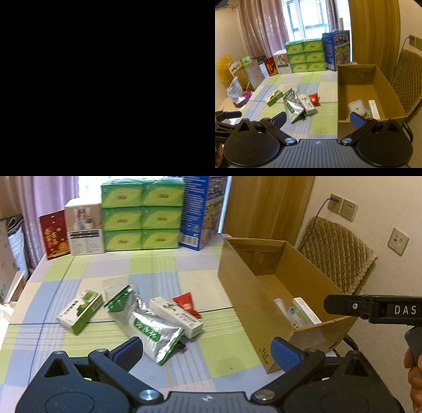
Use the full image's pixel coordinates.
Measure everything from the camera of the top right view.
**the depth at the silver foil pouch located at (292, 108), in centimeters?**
roughly 42 centimeters

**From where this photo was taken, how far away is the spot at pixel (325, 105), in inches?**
roughly 18 inches

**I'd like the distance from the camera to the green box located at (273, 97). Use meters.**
roughly 0.51 meters

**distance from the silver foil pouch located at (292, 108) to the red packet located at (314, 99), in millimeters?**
roughly 110 millimeters

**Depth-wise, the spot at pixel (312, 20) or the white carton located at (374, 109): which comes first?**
the white carton located at (374, 109)

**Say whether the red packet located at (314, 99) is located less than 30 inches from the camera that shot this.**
yep

